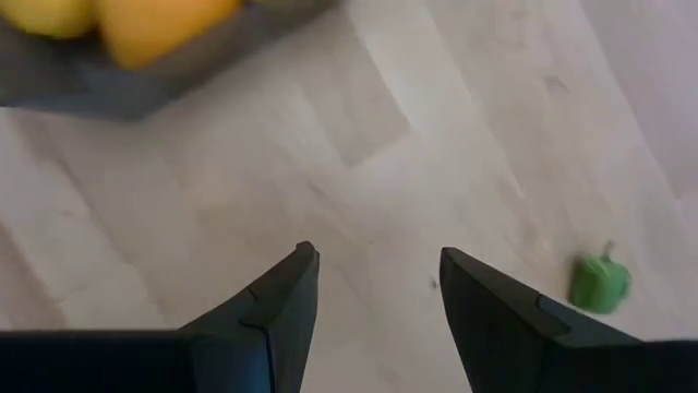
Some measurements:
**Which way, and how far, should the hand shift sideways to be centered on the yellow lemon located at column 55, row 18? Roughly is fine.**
15 centimeters to the left

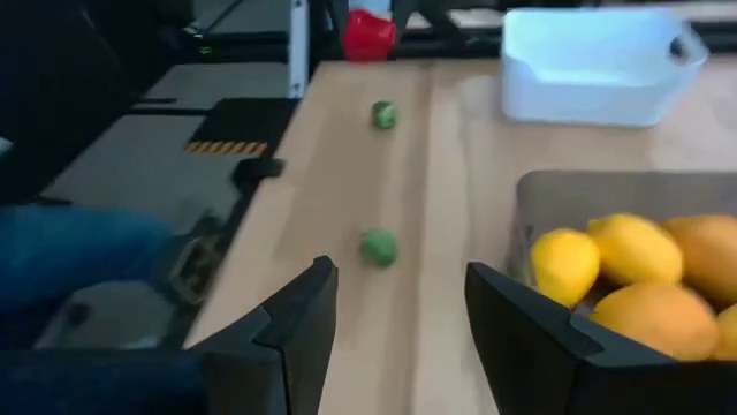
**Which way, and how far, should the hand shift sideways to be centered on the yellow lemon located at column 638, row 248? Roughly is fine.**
18 centimeters to the right

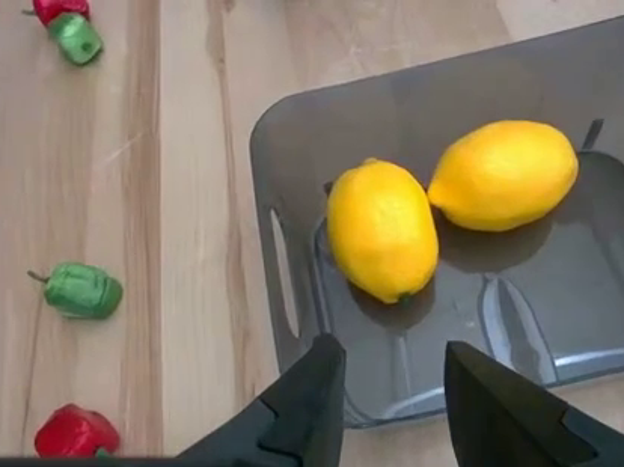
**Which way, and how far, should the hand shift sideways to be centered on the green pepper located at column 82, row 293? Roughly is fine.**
15 centimeters to the left

